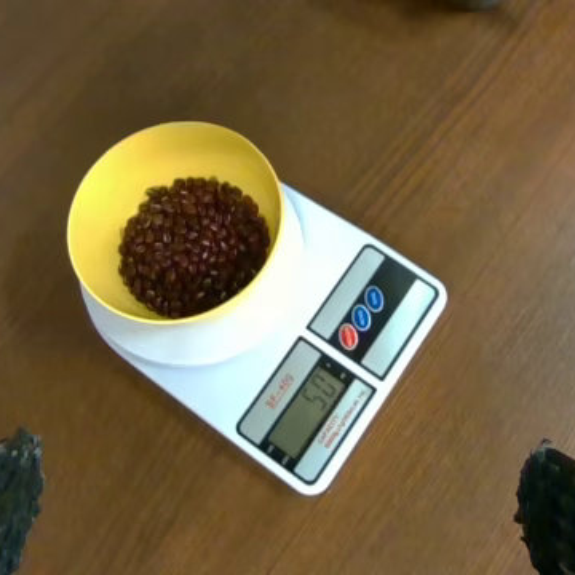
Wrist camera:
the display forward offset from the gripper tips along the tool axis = 18 cm.
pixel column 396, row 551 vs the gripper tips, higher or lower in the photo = Lower.
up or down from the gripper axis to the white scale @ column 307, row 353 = Down.
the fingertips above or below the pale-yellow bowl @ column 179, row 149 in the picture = Below.
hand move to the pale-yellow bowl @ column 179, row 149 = 7 cm to the left; 1 cm up; 25 cm forward.
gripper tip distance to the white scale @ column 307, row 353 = 22 cm.
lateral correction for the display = Right.
